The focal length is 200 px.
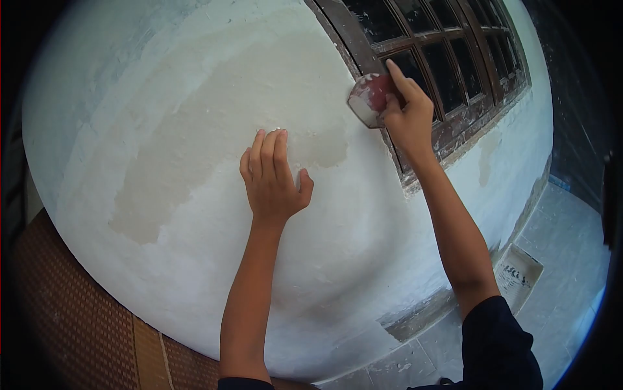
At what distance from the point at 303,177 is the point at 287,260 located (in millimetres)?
194

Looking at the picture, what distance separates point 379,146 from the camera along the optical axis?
1.147ft

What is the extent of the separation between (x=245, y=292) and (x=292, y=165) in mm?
215

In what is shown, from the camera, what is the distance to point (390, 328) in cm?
74.7

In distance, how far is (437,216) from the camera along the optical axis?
0.832 feet

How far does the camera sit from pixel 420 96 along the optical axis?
0.669ft

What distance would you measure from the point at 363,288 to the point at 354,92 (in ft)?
1.62

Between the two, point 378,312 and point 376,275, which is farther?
point 378,312

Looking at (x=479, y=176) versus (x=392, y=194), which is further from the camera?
(x=479, y=176)

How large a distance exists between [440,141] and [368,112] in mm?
262

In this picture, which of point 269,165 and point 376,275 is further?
point 376,275

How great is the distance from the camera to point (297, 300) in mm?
481

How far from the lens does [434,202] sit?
248 millimetres

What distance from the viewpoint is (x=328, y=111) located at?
306mm

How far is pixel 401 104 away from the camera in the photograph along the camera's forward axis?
0.24 meters

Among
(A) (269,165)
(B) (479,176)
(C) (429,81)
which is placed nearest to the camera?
(A) (269,165)

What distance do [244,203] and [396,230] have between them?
343 millimetres

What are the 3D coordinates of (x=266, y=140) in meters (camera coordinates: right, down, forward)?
(-0.062, -0.082, 0.265)

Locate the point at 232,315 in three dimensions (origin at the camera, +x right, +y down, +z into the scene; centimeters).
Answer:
(-11.3, 16.6, 23.7)

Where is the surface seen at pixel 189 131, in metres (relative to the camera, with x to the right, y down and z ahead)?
(-0.193, -0.108, 0.260)

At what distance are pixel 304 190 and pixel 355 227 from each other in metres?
0.16

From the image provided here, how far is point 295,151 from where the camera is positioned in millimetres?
322

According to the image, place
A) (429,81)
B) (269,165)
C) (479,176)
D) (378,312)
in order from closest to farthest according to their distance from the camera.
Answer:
1. (269,165)
2. (429,81)
3. (479,176)
4. (378,312)
